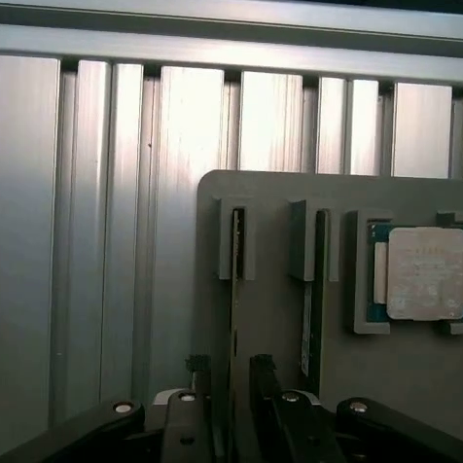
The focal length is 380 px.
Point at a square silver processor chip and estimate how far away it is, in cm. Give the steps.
Pixel: (425, 273)
Edge pixels: (427, 320), (431, 226)
Size in the image = √((431 − 427)² + (320 − 226)²) = 94 px
True size ≈ 4.4 cm
Depth = focal length × true size / size in the image = 380 × 4.4 / 94 = 17.8 cm
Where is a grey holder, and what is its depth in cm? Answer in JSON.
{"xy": [279, 200], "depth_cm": 18.7}
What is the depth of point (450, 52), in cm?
20.2
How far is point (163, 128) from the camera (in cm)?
18.9
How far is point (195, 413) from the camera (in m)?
0.10
